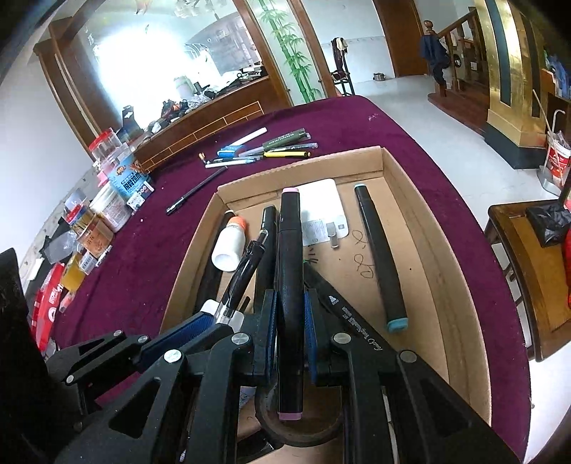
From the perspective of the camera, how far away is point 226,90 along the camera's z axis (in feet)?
3.07

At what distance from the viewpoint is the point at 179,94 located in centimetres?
102.0

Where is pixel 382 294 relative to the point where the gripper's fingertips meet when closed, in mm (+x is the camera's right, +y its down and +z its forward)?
(62, -2, 2)

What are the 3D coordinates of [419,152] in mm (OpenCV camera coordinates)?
(174, -116, 231)

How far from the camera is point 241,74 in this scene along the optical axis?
91.3cm

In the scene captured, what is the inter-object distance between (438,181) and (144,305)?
375 millimetres

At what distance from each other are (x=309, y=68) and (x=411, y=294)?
1.29m

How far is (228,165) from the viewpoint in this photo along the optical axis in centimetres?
39.8

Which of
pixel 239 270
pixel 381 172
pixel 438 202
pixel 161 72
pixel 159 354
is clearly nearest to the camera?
pixel 159 354

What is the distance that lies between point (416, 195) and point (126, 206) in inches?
23.51

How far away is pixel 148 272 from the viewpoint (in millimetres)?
269

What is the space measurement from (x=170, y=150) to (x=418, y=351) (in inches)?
56.44

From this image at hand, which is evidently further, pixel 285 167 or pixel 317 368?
pixel 285 167

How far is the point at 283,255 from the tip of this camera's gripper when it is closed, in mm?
28

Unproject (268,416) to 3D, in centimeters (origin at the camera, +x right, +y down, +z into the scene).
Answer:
(-1.0, 10.1, 9.6)

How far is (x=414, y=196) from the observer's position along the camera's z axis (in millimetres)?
149

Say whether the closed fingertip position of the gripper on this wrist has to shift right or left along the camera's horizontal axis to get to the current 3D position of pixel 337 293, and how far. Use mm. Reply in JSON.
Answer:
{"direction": "right", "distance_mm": 32}

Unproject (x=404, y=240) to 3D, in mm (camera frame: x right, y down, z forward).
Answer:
(98, -1, 163)

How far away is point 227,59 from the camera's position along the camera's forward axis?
873 millimetres

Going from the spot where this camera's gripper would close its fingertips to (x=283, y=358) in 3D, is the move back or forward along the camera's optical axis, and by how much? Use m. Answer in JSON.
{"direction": "back", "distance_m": 0.029}

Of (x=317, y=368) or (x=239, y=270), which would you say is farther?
(x=239, y=270)

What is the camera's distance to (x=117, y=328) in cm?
21.9

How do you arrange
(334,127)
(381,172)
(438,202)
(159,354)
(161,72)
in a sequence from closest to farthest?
(159,354), (438,202), (381,172), (334,127), (161,72)

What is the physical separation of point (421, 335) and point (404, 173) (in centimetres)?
12.8

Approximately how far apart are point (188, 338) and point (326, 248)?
127mm

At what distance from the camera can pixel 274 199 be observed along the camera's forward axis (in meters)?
0.26

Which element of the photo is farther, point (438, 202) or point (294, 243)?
point (438, 202)
